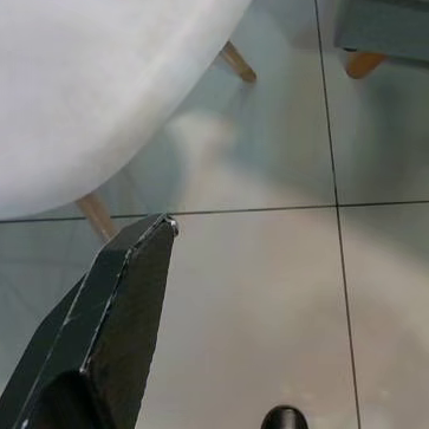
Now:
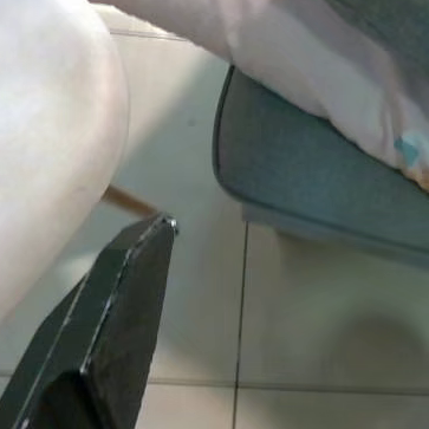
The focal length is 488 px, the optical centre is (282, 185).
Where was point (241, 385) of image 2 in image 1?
[341, 204]
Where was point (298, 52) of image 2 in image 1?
out of view
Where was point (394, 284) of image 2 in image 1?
out of view
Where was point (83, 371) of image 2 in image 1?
on the gripper
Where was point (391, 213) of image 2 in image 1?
out of view
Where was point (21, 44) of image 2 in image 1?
out of view
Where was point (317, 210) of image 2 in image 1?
out of view
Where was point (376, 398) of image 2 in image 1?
out of view
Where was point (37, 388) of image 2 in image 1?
on the gripper
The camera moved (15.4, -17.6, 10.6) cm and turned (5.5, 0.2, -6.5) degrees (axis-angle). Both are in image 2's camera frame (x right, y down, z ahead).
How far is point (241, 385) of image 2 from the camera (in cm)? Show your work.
Match in image 1: (341, 204)
Lens distortion: small
Without the rotation = (341, 204) rotated by (-5.5, -0.2, 6.5) degrees = (335, 258)
Shift in y = 258 - 385 = -127 px
Pixels from centre = 258 - 185 = 73 px
Depth = (focal length * move down - pixels from centre * move ahead) / shift = (488 * (-17.6) - 73 * 10.6) / (-127) = (-8588.8 - 773.8) / (-127) = -9362.6 / (-127) = 73.7 cm
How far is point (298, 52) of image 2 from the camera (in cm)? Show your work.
Match in image 1: out of view, so can't triangulate
Estimated depth ≈ 38.3 cm
